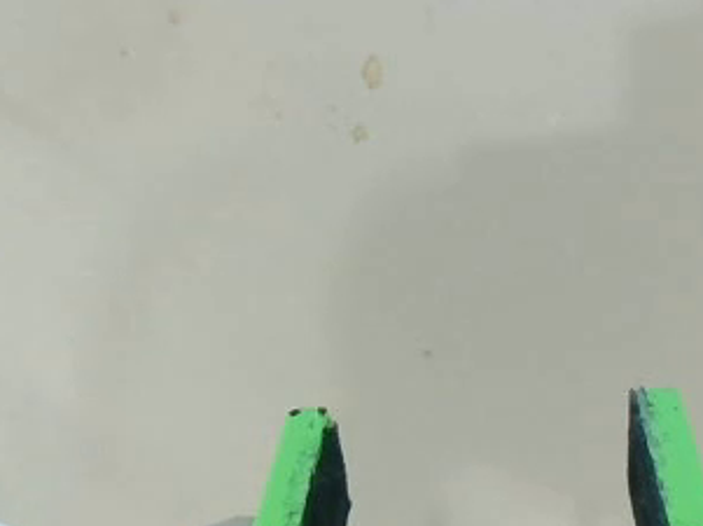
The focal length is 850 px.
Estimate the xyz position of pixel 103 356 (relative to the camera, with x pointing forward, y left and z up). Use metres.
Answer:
(0.370, 0.112, -0.041)

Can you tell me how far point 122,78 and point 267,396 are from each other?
142mm

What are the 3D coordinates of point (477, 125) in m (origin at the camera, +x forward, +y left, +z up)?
(0.284, -0.042, 0.047)

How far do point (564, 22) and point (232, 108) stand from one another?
0.12m

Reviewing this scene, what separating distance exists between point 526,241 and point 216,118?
0.12m

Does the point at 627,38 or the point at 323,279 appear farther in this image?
the point at 323,279

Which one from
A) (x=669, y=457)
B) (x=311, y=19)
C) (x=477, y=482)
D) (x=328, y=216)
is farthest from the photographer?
(x=477, y=482)

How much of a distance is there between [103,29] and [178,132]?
5.0cm

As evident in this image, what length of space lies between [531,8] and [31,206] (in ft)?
0.73

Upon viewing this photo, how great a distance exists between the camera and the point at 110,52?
0.31m

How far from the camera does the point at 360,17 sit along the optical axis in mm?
281

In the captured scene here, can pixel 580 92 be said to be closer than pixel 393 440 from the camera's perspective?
Yes

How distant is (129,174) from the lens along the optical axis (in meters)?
0.33

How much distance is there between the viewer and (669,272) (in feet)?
0.93

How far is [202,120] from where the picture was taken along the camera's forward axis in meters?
0.31

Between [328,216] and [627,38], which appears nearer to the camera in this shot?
[627,38]

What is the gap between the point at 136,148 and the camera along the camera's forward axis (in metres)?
0.33

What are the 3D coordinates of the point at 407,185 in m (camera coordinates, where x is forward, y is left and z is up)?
(0.299, -0.020, 0.027)

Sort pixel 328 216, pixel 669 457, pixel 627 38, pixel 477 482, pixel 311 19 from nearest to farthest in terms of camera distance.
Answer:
pixel 669 457
pixel 627 38
pixel 311 19
pixel 328 216
pixel 477 482

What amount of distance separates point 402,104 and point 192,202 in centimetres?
9.3

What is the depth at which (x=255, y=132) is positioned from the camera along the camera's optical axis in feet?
1.01

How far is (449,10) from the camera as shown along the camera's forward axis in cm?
27.2

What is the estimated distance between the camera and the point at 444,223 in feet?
0.99
